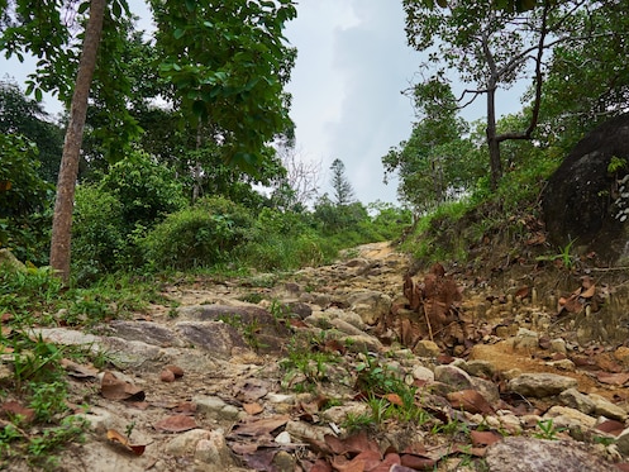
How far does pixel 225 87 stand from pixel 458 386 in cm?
205

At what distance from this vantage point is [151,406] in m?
1.41

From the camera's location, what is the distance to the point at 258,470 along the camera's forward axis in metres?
1.15

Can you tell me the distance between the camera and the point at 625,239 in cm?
340

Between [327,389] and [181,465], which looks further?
[327,389]

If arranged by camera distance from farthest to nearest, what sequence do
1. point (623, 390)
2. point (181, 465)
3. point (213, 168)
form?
point (213, 168), point (623, 390), point (181, 465)

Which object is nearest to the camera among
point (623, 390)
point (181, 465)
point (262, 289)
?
point (181, 465)

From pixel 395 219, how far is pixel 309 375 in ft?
75.5

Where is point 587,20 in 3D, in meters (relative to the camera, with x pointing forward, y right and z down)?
(6.50, 4.49, -3.53)

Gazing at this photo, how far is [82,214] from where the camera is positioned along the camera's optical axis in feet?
25.0

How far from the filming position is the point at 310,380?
180 cm

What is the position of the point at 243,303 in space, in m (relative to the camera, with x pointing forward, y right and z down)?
(3.58, -0.62, 0.59)

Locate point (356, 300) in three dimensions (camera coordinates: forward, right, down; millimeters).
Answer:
(4209, 439, 672)

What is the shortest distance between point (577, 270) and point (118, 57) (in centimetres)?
480

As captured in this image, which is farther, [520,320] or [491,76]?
[491,76]

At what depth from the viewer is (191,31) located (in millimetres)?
2874

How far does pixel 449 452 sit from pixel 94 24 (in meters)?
3.68

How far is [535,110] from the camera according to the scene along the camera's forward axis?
5.94 m

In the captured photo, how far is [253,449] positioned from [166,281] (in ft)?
12.9

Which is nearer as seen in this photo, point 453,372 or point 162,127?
point 453,372

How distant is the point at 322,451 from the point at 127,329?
135 centimetres

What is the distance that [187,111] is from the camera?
2.75 meters

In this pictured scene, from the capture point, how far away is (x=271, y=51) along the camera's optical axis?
2.99 m
